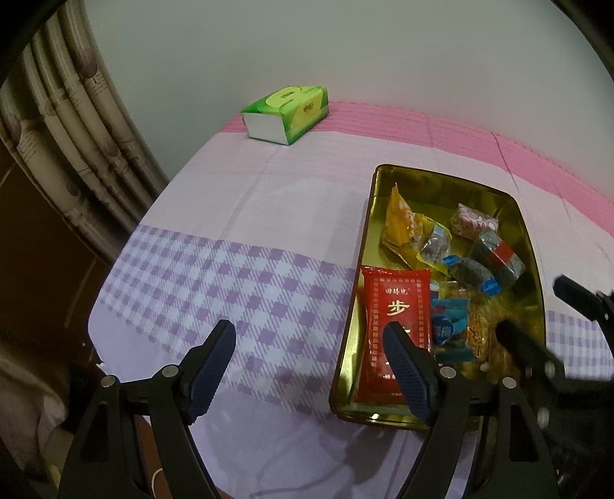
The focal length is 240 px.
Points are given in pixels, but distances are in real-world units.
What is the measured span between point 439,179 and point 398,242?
0.09 metres

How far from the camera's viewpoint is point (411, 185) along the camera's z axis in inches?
9.33

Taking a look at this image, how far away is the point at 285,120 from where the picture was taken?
0.31 meters

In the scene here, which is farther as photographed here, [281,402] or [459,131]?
[459,131]

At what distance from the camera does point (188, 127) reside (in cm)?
59.2

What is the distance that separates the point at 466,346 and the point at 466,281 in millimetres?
68

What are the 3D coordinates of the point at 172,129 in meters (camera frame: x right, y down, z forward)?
(-0.457, -0.438, 0.613)

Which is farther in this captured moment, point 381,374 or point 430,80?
point 430,80

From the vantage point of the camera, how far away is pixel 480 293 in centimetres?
16.9

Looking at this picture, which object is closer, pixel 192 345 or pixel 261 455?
pixel 261 455

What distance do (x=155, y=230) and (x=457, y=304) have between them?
1.215ft

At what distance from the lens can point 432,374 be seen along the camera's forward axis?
0.07 metres

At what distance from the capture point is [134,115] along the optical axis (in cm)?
57.1

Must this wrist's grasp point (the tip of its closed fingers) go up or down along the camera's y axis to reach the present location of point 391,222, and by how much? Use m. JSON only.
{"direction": "up", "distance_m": 0.070}

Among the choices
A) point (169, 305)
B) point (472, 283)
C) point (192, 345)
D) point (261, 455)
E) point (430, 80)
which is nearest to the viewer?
point (261, 455)

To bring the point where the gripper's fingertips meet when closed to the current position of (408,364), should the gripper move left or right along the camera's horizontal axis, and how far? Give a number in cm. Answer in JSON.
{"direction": "right", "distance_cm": 4.0}

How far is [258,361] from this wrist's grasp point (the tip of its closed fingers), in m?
0.09

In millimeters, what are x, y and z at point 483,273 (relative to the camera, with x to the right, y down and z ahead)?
(157, 12, 168)

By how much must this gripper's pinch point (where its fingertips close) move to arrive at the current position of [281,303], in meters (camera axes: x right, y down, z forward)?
(-0.023, 0.005, 0.080)

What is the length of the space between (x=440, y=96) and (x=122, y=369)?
678 millimetres

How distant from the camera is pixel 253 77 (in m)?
0.42

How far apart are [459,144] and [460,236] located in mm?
228

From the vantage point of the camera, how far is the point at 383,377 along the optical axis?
0.473ft

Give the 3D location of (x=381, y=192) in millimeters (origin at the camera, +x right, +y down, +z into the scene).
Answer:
(85, -78, 256)

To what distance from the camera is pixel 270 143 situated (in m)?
0.36

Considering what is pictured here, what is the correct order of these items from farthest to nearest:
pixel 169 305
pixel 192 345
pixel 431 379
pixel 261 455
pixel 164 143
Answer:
pixel 164 143, pixel 169 305, pixel 192 345, pixel 261 455, pixel 431 379

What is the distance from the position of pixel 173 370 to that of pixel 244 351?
129mm
